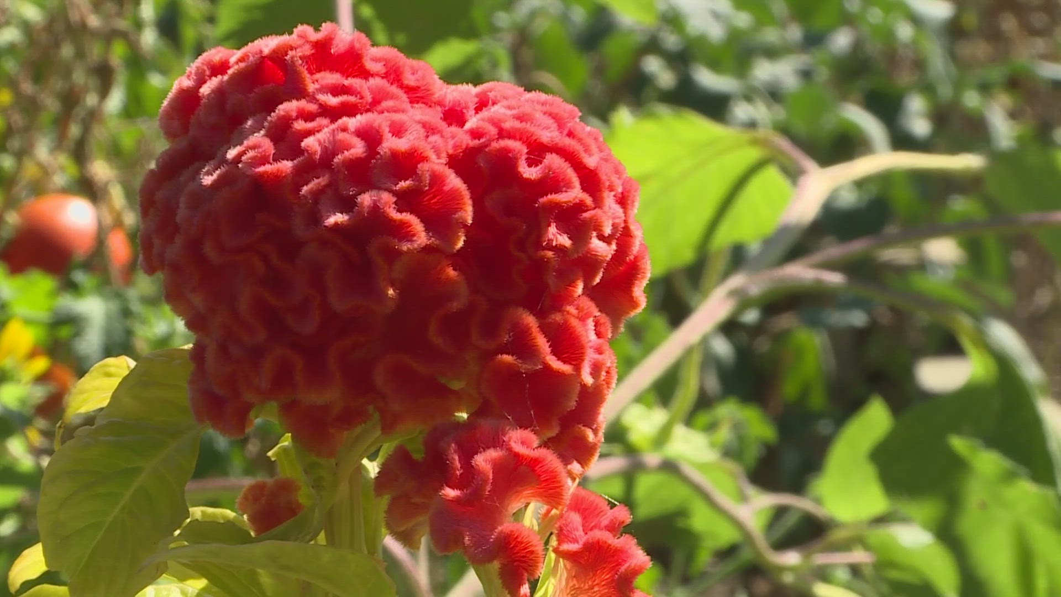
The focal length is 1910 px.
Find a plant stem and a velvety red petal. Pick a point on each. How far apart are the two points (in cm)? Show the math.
Plant stem: at (352, 493), depth ≈ 45.9 cm
Velvety red petal: at (386, 245), depth ≈ 43.1 cm
Gap across the image ≈ 5.9 cm
Depth gap = 45.9 - 43.1 = 2.8 cm
Straight-line distance = √(gap across the image² + depth gap²) = √(5.9² + 2.8²) = 6.5 cm
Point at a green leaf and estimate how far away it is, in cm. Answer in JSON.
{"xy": [122, 480], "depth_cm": 45.5}
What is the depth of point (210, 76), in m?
0.469
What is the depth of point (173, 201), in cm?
45.5
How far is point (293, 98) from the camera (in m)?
0.456
